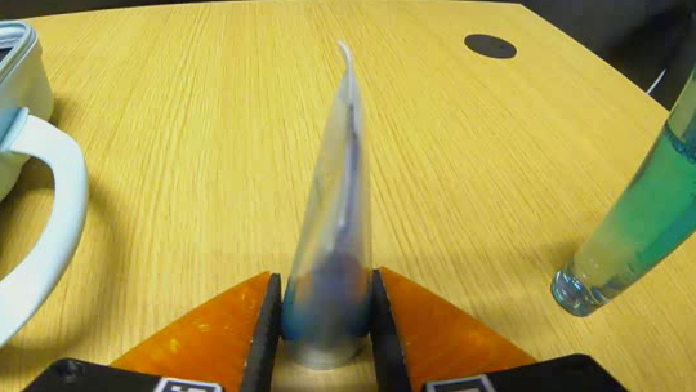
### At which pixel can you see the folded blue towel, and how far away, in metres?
not in this picture

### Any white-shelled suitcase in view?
no

